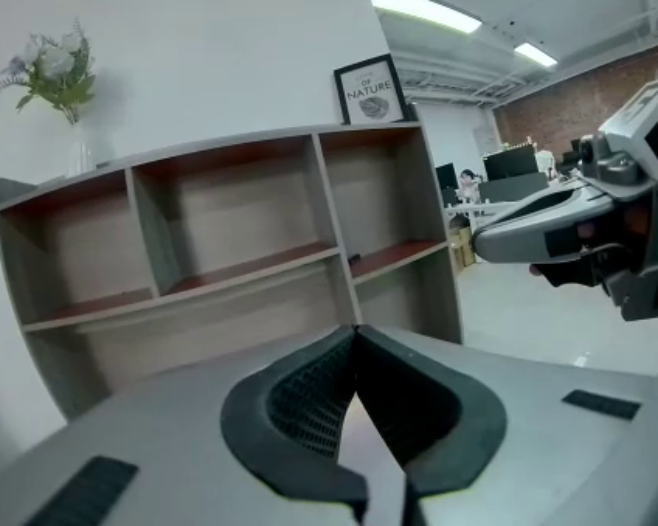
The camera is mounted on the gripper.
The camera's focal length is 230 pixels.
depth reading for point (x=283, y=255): 45.4 centimetres.
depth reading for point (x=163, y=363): 45.3 centimetres.
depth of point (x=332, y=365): 9.8 centimetres.
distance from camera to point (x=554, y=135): 298.7 centimetres.
